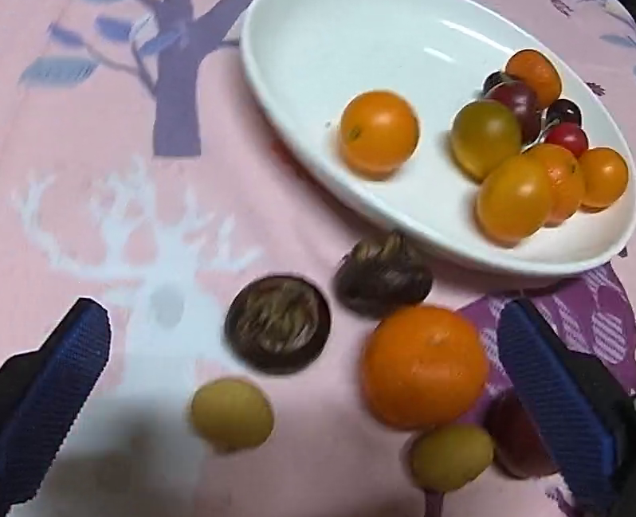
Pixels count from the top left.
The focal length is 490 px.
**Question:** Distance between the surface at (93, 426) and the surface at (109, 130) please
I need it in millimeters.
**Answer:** 139 mm.

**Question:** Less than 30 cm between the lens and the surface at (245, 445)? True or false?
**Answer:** True.

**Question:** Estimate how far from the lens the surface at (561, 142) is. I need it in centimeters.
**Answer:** 26 cm.

